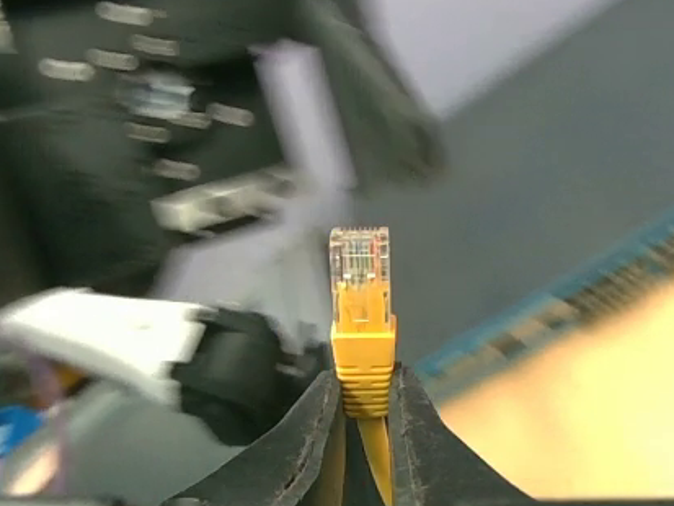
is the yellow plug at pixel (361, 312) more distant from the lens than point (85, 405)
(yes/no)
no
